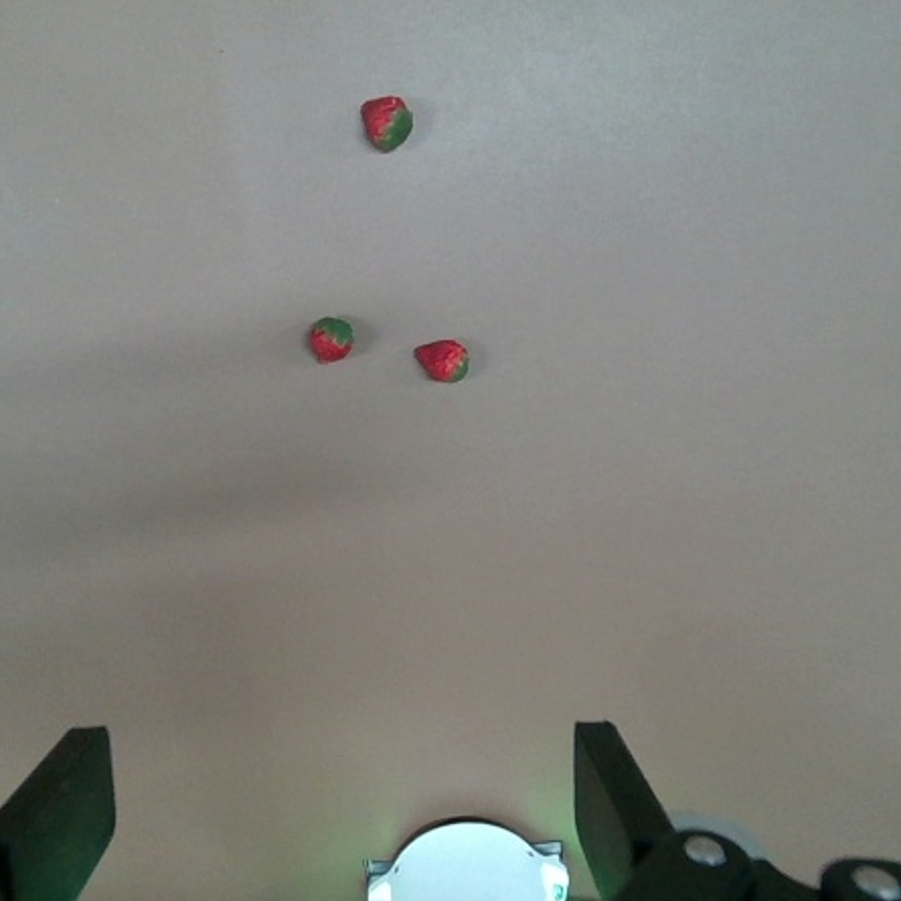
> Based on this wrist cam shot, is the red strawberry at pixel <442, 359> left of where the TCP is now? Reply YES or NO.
NO.
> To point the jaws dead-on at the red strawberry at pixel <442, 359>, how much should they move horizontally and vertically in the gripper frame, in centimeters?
Right 4.9 centimeters; up 7.7 centimeters.
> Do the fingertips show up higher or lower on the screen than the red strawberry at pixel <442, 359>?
Lower.
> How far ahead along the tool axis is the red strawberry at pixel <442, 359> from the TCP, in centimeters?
About 42.6 centimeters.
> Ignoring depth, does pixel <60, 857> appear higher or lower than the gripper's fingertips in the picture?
Lower.
